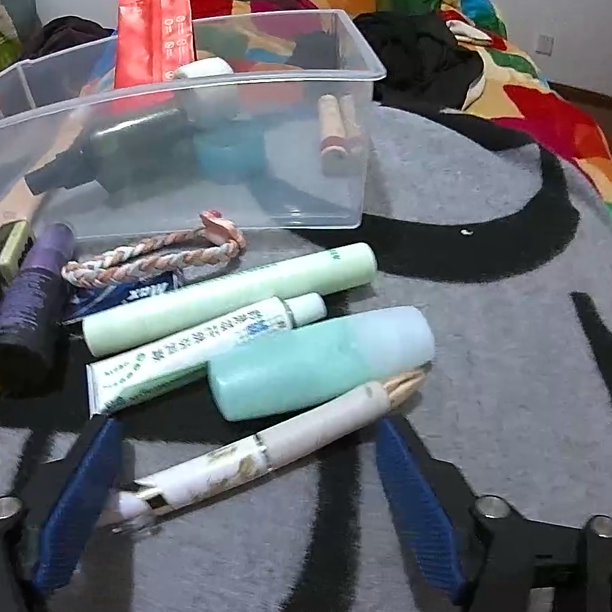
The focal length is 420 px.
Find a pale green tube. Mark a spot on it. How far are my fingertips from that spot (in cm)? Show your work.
Where the fingertips would meet: at (250, 432), depth ≈ 12.9 cm
Pale green tube: at (229, 300), depth ≈ 14.1 cm
Forward = object depth - fingertip depth = 14.1 - 12.9 = 1.2 cm
Right of the fingertips ≈ -0.7 cm
Down from the fingertips ≈ -4.2 cm
Total distance = √(forward² + right² + down²) = √(1.2² + (-0.7)² + (-4.2)²) = 4.4 cm
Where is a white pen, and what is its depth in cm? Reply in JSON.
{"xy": [256, 457], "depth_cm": 10.6}
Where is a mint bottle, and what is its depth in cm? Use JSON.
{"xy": [318, 358], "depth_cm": 12.1}
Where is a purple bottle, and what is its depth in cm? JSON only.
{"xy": [31, 307], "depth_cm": 13.7}
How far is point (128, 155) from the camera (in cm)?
15.9
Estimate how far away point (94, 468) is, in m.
0.091
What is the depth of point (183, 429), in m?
0.125
